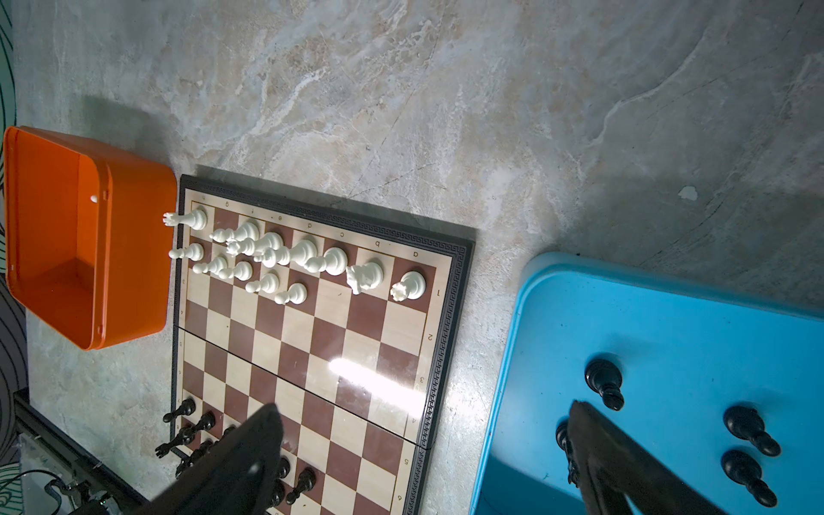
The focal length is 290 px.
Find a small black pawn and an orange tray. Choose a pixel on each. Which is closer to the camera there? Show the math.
Small black pawn: pixel (602, 374), depth ≈ 17.1 cm
Orange tray: pixel (110, 256), depth ≈ 27.3 cm
Depths: 17.1 < 27.3
Closer: small black pawn
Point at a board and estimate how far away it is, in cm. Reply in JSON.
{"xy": [344, 356], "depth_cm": 23.2}
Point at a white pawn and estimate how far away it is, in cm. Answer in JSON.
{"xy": [193, 251], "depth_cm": 27.2}
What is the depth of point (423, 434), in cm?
21.3
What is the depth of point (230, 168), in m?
0.28
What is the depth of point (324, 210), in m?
0.23
